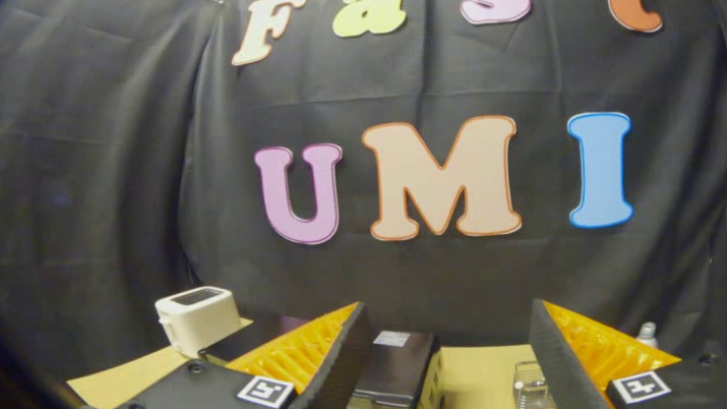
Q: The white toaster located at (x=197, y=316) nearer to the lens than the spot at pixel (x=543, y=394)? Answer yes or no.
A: no
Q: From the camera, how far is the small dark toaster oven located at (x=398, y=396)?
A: approximately 35.2 centimetres
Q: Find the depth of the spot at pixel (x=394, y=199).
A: approximately 79.3 centimetres
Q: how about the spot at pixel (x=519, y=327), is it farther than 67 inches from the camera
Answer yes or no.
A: no
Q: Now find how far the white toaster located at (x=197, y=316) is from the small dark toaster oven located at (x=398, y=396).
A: approximately 58.6 centimetres
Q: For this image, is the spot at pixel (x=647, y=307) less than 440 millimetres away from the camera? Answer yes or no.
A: no
